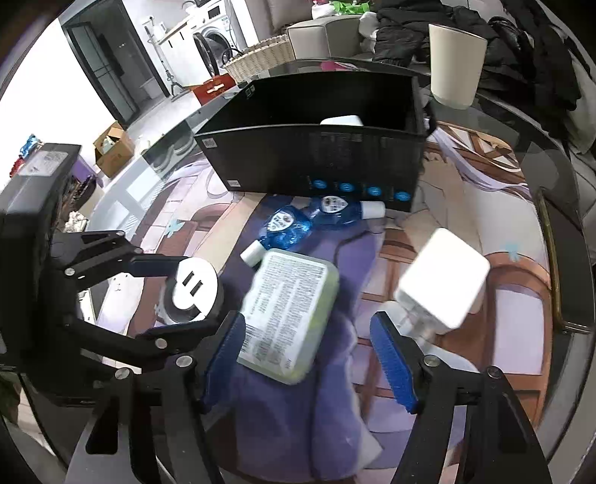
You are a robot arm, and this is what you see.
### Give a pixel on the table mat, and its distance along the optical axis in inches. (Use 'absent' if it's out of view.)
[335, 411], 4.3 inches

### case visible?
Yes.

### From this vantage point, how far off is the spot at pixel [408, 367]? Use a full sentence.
The spot at pixel [408, 367] lies at roughly 2.6 inches from the camera.

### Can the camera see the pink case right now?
No.

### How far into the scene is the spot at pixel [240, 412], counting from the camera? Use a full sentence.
From the lens, the spot at pixel [240, 412] is about 4.7 inches away.

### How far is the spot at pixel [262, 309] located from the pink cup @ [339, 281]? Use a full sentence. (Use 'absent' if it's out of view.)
absent

